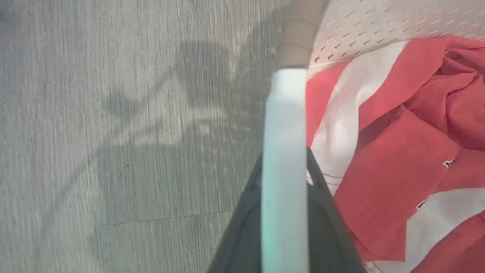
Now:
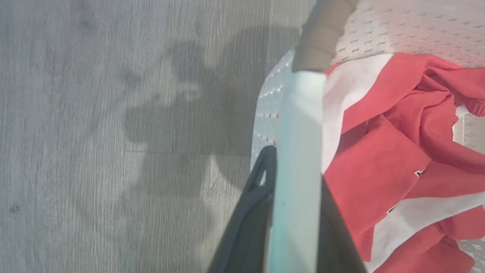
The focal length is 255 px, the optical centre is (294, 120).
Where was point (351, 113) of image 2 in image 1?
moved
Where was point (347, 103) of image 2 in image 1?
moved
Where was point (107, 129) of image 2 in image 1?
[61, 193]
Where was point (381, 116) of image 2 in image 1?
moved
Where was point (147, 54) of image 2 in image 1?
[110, 53]
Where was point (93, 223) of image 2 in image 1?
out of view
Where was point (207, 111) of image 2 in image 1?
[225, 138]
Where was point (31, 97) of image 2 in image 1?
out of view
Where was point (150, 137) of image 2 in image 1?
[135, 196]
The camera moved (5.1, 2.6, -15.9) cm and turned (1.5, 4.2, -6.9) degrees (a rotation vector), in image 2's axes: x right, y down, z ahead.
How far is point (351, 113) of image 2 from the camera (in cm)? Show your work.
In image 1: it moved, so can't triangulate
Depth ≈ 19.1 cm
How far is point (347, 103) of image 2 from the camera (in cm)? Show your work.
In image 1: it moved, so can't triangulate
Depth ≈ 18.8 cm
